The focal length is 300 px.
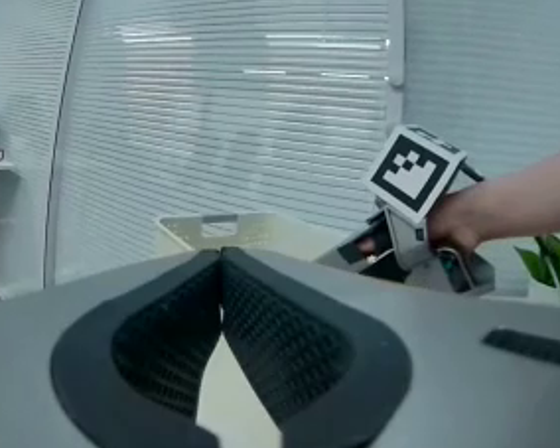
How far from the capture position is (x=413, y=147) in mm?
260

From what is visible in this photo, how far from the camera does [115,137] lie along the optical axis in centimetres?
81.1

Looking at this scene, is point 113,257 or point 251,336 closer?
point 251,336

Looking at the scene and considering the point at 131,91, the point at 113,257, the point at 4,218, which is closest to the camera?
the point at 131,91

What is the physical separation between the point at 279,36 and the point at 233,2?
6.84 inches

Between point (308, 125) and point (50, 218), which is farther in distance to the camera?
point (50, 218)

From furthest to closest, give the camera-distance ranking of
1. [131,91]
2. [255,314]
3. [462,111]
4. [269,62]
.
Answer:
1. [131,91]
2. [269,62]
3. [462,111]
4. [255,314]

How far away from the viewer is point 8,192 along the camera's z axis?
1044 mm

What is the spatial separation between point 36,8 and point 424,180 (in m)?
1.60

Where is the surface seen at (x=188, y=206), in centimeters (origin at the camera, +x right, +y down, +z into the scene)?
(-24.5, -4.0, 79.2)

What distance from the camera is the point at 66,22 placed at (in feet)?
2.55

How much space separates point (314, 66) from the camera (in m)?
0.63

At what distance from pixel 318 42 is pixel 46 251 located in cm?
122.4

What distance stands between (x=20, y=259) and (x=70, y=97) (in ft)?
2.63

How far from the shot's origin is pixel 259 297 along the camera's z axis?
100mm

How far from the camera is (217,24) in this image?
65.3cm

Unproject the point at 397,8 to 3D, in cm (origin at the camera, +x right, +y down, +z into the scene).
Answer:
(29.1, -45.3, 54.5)

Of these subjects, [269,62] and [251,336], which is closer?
[251,336]

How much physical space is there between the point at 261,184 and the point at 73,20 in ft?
3.13

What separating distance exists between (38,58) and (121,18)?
51.5 cm

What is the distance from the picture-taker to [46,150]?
918 millimetres

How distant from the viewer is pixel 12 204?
104.8 centimetres

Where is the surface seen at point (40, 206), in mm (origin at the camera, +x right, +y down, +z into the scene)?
(-939, -1, 982)
